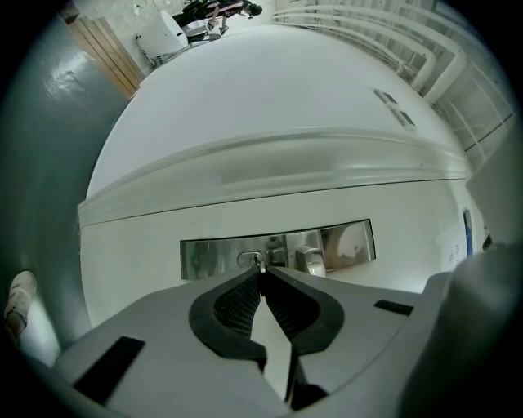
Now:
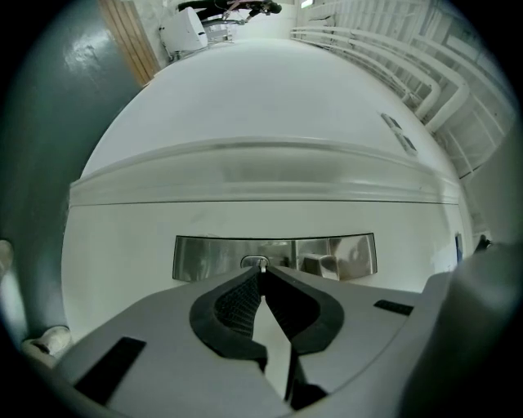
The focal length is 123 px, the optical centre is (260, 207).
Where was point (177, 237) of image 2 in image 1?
[181, 241]
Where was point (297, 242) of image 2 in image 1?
[289, 235]
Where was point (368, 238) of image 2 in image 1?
[365, 225]
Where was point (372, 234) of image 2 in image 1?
[368, 220]
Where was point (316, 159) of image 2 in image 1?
[306, 149]
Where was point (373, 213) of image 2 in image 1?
[370, 198]
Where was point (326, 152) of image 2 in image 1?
[316, 140]
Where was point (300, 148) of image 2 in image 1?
[288, 140]
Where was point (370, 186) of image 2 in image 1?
[366, 170]
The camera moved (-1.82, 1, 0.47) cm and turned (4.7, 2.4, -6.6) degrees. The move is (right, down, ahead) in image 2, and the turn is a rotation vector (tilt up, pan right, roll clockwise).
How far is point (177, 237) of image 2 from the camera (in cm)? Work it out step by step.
Same point in image 1: (181, 241)
Lens distortion: too large to triangulate
Estimated depth ≈ 17.2 cm
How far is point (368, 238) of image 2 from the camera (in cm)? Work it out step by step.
Same point in image 1: (365, 225)
Lens distortion: too large to triangulate
Estimated depth ≈ 16.0 cm
